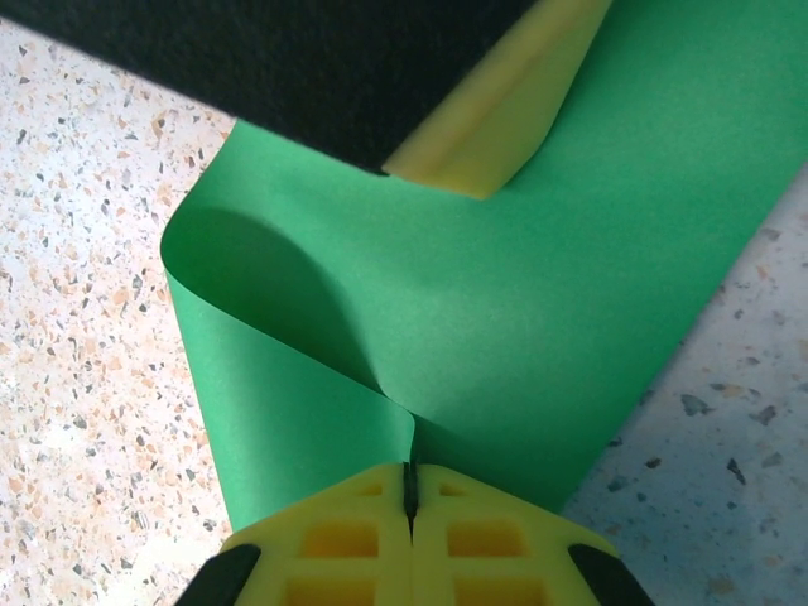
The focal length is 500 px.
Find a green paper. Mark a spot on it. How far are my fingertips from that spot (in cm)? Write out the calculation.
Where the fingertips would meet: pixel (413, 491), depth: about 9.3 cm
Green paper: pixel (518, 316), depth: about 8.6 cm
Ahead = object depth - fingertip depth = 8.6 - 9.3 = -0.7 cm
Right of the fingertips: about 1.8 cm
Down from the fingertips: about -3.3 cm
Distance = sqrt(ahead^2 + right^2 + down^2) = sqrt((-0.7)^2 + 1.8^2 + (-3.3)^2) = 3.8 cm
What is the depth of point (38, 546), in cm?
13.5
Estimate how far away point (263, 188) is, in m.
0.10
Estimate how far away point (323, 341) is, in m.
0.10
